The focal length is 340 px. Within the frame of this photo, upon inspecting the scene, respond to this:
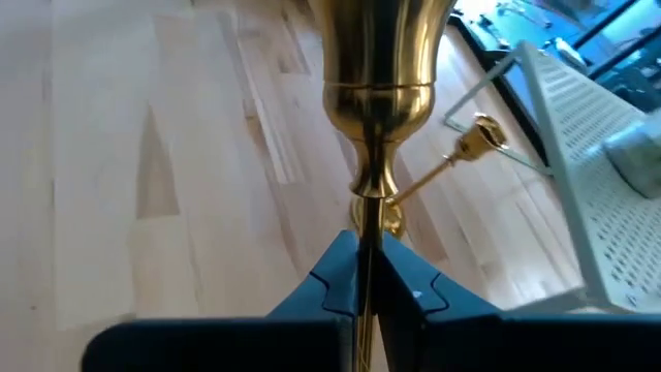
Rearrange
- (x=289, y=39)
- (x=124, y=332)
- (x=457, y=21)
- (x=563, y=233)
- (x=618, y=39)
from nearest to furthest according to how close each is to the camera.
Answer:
(x=124, y=332), (x=289, y=39), (x=563, y=233), (x=457, y=21), (x=618, y=39)

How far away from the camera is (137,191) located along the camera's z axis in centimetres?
27.3

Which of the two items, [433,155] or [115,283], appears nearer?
[115,283]

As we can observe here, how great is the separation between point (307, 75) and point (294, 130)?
97 mm

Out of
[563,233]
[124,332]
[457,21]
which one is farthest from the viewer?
[457,21]

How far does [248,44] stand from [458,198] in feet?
1.093

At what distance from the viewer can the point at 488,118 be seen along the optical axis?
0.838ft

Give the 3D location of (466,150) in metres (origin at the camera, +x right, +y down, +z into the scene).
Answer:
(0.099, -0.028, 0.255)

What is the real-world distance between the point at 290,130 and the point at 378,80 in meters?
0.310

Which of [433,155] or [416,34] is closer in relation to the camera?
[416,34]

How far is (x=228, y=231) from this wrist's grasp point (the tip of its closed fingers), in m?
0.209

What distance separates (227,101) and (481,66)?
541mm

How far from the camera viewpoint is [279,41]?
17.36 inches

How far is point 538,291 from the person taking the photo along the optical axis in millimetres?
423

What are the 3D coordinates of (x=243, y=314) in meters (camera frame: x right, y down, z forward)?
(-0.074, 0.101, 0.263)

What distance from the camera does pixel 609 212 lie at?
0.285m

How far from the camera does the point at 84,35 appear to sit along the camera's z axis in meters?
0.320

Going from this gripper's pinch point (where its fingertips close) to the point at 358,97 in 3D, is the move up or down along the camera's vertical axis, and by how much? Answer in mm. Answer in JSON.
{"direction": "up", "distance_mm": 39}

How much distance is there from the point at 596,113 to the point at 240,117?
0.411m

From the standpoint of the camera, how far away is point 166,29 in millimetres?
368

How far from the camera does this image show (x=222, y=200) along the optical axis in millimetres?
301

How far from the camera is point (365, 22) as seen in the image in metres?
0.070

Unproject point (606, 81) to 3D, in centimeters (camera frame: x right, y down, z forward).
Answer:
(229.9, -89.7, 282.2)

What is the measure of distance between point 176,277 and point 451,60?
0.593 meters

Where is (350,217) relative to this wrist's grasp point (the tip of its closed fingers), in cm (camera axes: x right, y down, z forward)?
(0.4, 1.4, 24.5)

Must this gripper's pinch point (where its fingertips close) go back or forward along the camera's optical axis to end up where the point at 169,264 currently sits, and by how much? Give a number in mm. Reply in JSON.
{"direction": "forward", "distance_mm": 148}

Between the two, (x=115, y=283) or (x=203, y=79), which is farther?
(x=203, y=79)
